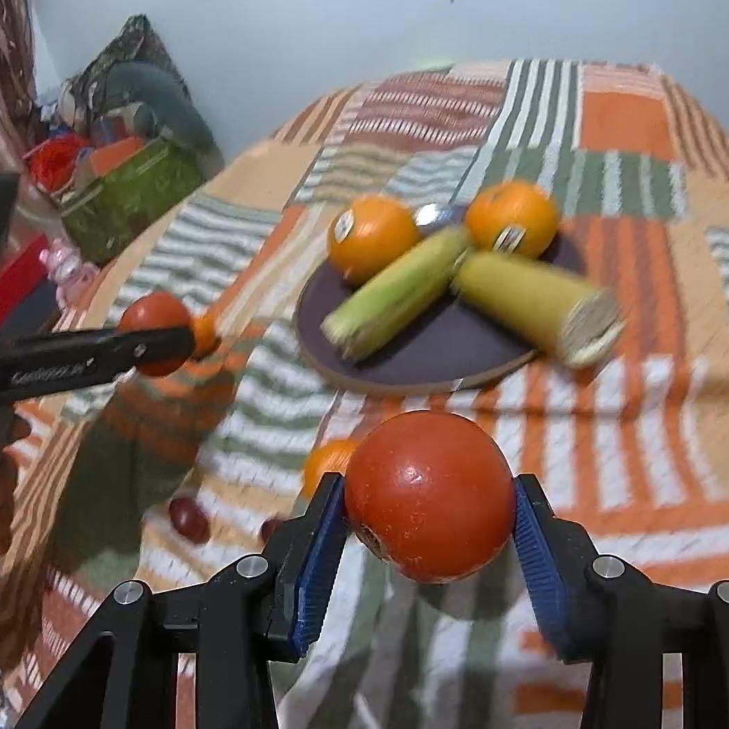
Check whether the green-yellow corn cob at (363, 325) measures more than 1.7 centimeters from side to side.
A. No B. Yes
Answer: B
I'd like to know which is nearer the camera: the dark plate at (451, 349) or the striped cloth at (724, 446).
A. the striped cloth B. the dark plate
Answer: A
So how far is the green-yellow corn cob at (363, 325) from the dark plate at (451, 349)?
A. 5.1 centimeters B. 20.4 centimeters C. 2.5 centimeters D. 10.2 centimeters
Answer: A
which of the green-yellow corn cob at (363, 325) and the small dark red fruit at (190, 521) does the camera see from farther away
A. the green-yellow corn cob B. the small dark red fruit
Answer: A
